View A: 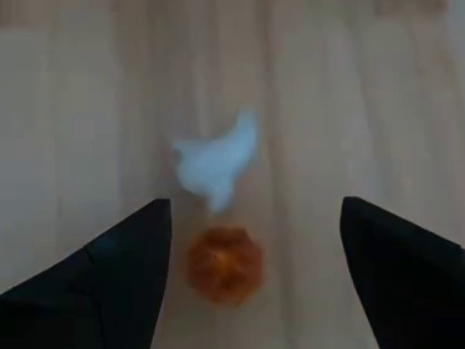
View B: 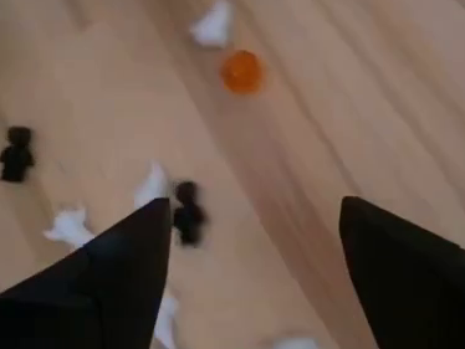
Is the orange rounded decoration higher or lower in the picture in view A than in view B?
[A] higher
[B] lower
[B]
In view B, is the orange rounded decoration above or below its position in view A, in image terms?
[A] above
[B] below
[A]
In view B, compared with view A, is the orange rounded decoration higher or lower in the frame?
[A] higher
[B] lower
[A]
